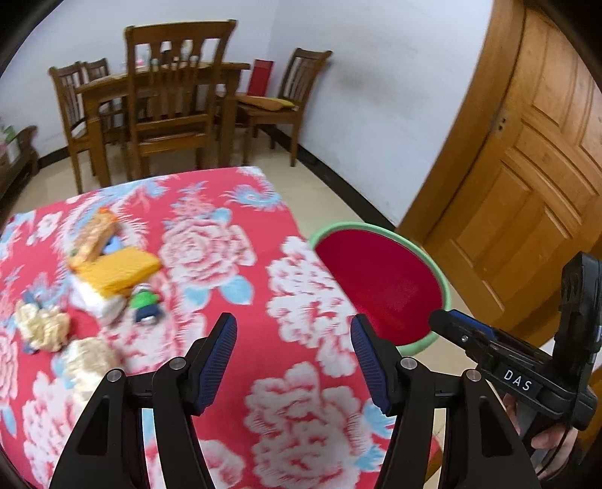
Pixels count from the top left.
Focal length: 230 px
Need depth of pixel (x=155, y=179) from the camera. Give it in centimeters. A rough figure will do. 35 centimeters
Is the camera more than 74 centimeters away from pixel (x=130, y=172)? Yes
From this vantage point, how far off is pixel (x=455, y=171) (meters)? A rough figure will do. 0.87 meters
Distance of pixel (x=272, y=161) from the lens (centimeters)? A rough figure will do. 169 centimeters
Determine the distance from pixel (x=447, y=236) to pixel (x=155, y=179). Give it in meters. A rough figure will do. 1.40 meters
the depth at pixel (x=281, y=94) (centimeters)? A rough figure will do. 147 centimeters
